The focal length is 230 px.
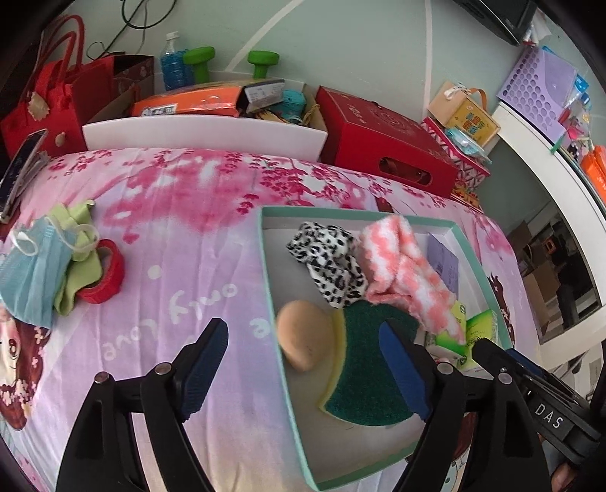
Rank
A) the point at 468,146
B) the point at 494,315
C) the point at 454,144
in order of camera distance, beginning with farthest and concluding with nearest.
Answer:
the point at 454,144 → the point at 468,146 → the point at 494,315

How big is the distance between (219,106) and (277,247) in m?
0.218

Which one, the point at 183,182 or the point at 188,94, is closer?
the point at 183,182

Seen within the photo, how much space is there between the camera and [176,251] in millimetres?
186

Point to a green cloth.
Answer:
[77, 265]

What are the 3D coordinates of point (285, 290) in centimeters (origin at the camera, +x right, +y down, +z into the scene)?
(-1.4, 2.5, 19.6)

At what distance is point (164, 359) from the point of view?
0.138 meters

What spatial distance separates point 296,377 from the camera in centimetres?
15.9

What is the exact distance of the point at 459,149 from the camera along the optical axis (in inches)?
18.39

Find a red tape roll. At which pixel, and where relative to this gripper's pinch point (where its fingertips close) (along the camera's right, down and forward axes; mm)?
(107,278), offset (-154, -21, 7)

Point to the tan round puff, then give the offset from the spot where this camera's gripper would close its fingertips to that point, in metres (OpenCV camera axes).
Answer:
[303,333], offset (0.001, 0.013, 0.016)

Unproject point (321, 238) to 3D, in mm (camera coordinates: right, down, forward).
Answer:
(14, -16, 167)

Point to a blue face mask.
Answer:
(32, 281)

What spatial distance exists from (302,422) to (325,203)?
0.229m

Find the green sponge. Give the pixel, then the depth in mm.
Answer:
(364, 378), 142 mm

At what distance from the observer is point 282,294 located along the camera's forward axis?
19.3 cm

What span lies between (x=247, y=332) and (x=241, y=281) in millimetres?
44

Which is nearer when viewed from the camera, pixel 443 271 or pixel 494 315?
pixel 494 315

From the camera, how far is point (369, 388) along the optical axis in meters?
0.139

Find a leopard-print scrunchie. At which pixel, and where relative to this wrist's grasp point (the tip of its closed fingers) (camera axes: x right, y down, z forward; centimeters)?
(333,260), offset (2.1, -3.4, 2.2)

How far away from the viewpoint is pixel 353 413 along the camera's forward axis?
0.417 ft

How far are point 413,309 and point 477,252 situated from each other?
0.874 ft

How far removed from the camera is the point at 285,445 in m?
0.128
